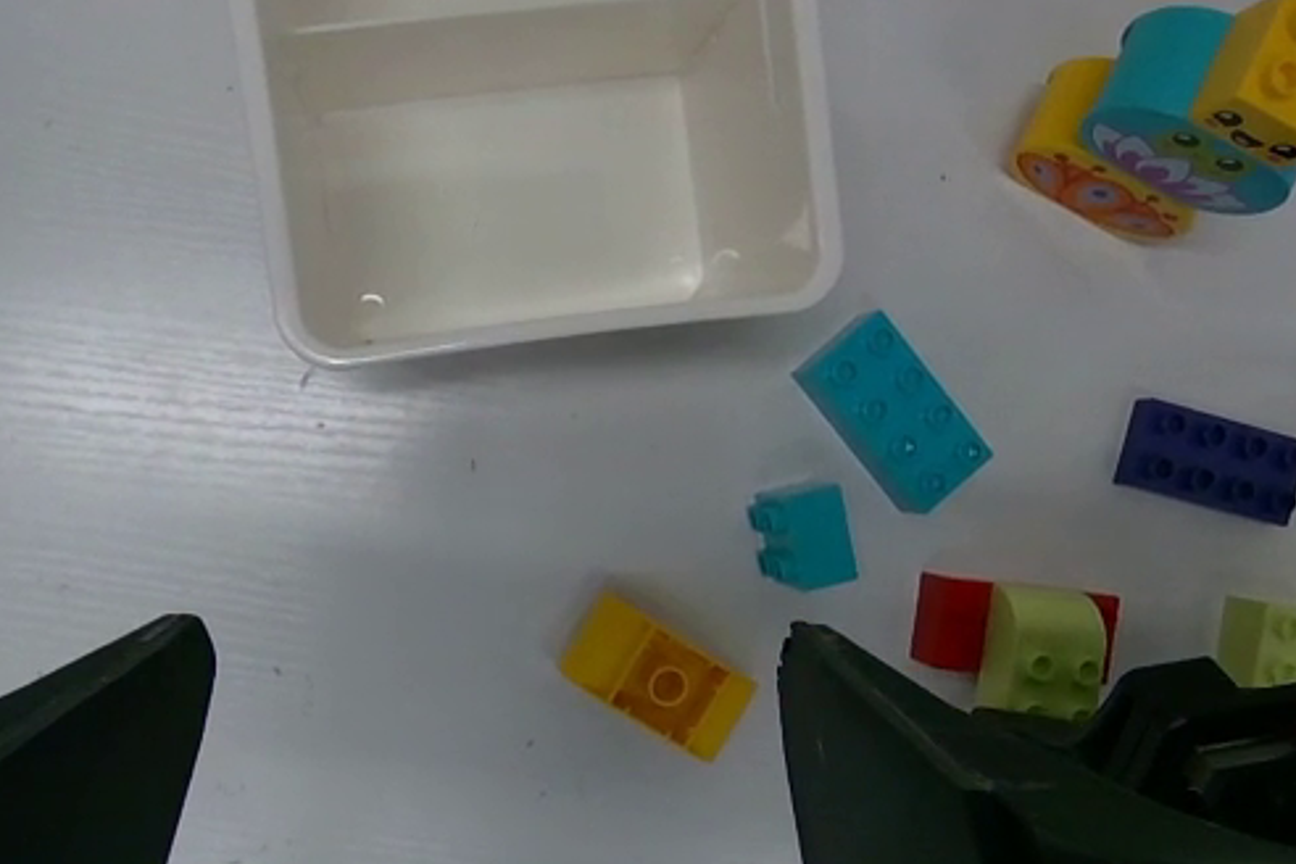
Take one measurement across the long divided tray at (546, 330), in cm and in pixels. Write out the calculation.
Physical size ≈ 14.3 cm
Edge pixels: (250, 131), (823, 64)
Apparent size = sqrt((823 - 250)^2 + (131 - 64)^2) = 577 px
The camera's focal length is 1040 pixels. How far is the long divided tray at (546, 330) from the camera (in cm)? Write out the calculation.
Depth = focal length * physical size / apparent size = 1040 * 14.3 / 577 = 25.8 cm
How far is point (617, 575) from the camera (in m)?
0.36
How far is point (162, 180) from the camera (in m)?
0.34
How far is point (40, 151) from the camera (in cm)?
33.1
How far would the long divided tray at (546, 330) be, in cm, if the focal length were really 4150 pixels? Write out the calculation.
Depth = focal length * physical size / apparent size = 4150 * 14.3 / 577 = 102.9 cm
